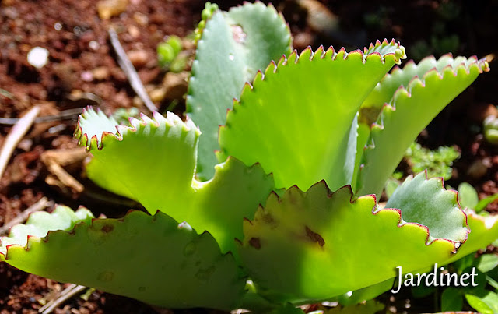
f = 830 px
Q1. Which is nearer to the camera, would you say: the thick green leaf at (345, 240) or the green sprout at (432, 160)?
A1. For the thick green leaf at (345, 240) versus the green sprout at (432, 160), closer to the camera is the thick green leaf.

